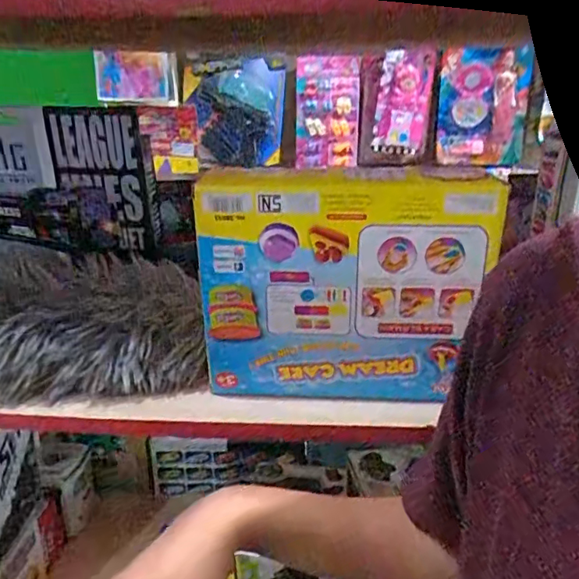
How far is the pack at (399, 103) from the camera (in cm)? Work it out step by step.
Edges: (415, 49), (399, 157)
Actual size ≈ 27.9 cm
Apparent size = sqrt((415 - 399)^2 + (157 - 49)^2) = 109 px
Focal length ≈ 530 px
Depth = focal length * actual size / apparent size = 530 * 27.9 / 109 = 135.7 cm
